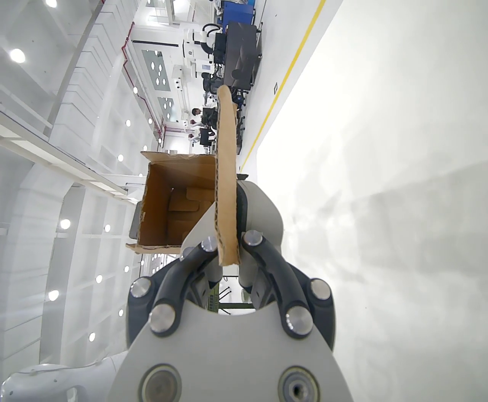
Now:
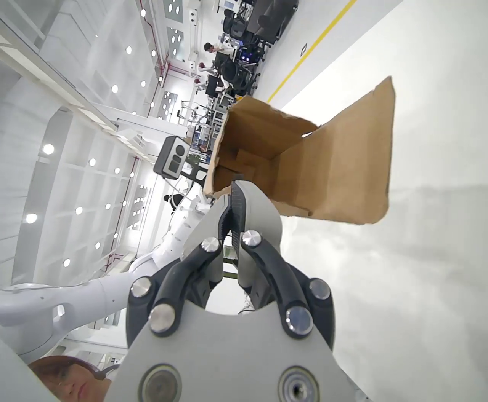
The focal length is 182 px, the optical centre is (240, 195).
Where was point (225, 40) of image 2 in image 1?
[208, 96]
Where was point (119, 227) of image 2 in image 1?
hidden
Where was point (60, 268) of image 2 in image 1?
[86, 343]
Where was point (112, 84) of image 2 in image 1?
[117, 154]
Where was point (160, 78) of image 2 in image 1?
[159, 140]
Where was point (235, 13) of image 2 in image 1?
[211, 73]
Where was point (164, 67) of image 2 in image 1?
[161, 130]
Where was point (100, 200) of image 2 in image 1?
[118, 264]
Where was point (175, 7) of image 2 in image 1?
[161, 80]
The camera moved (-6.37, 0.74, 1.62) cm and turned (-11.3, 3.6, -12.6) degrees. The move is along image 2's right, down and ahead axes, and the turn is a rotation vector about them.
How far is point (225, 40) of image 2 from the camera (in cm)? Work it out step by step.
In image 1: (208, 96)
Lens distortion: too large to triangulate
Depth ≈ 344.5 cm
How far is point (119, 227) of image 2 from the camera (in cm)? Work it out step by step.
In image 1: hidden, so can't triangulate
Depth ≈ 614.8 cm
